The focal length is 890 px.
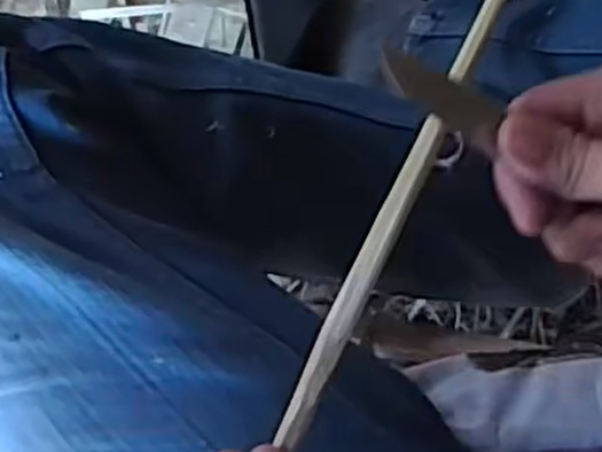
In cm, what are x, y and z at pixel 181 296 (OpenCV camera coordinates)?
(-5.7, 3.4, 43.8)

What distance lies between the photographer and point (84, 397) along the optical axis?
1.402 feet

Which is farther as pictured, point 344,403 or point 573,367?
point 573,367

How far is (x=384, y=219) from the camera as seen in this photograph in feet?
0.979

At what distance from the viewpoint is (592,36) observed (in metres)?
0.502

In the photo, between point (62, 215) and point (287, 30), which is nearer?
point (62, 215)

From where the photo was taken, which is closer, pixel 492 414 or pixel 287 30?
pixel 492 414

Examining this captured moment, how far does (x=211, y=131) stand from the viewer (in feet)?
1.642

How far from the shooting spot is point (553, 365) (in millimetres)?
473

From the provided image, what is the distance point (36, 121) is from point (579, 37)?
30.6cm

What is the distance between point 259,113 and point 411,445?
20.3 cm

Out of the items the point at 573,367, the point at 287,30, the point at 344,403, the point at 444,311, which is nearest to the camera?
the point at 344,403

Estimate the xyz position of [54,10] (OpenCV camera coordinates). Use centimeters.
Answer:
(-19.6, -17.2, 71.8)

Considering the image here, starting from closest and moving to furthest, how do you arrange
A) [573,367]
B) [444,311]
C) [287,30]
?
[573,367], [287,30], [444,311]

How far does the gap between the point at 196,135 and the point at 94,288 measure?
109 mm

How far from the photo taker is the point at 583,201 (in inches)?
11.29

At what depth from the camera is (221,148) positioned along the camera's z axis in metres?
0.504

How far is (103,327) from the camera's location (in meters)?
0.432

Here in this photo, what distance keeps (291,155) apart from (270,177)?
0.018 m

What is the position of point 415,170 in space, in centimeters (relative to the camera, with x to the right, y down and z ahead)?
(3.9, -1.9, 29.6)

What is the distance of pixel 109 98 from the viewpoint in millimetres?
469

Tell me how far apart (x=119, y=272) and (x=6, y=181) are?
73 mm

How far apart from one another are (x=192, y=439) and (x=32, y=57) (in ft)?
0.700
